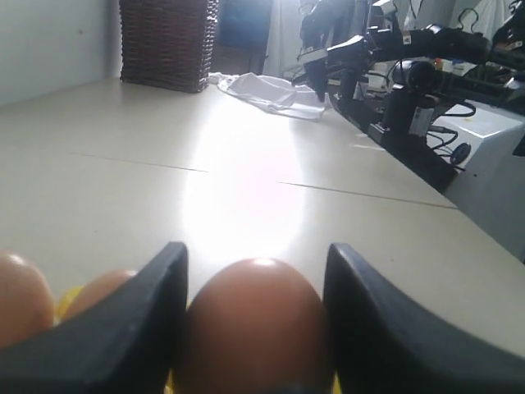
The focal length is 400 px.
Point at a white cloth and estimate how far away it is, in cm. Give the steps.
Pixel: (267, 91)
Edges: (217, 84), (324, 105)
Size in pixels = √((324 − 217)² + (105 − 84)²) = 109 px
True size ≈ 36.8 cm
Depth = focal length × true size ÷ size in pixels = 400 × 36.8 ÷ 109 = 135.0 cm
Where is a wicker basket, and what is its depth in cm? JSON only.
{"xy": [168, 41], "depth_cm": 110.8}
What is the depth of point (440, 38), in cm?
84.7
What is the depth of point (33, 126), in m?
0.658
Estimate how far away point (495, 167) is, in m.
1.035
